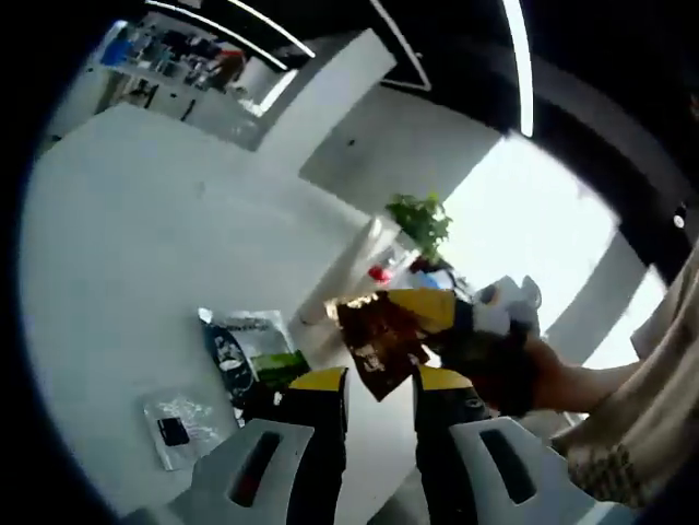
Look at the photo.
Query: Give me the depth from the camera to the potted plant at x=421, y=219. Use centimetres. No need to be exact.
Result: I'd estimate 101 centimetres.
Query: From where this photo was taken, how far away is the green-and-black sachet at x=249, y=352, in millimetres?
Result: It's roughly 204 millimetres from the lens.
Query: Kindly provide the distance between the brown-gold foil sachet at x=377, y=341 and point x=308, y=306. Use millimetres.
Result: Approximately 147 millimetres.
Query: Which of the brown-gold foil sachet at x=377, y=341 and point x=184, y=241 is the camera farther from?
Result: Farther: point x=184, y=241
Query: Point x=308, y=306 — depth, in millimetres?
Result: Estimated at 262 millimetres.
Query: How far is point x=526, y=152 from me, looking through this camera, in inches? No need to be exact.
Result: It's 80 inches away.
